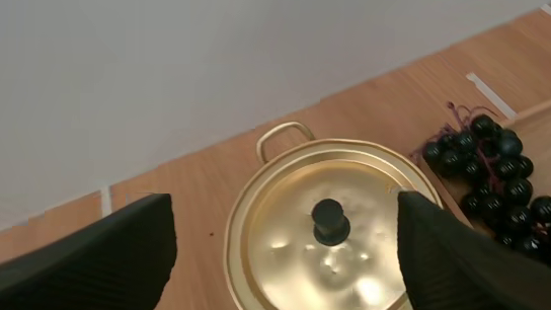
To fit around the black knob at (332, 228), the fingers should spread 2.3 centimetres.
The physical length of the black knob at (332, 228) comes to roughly 3.4 centimetres.
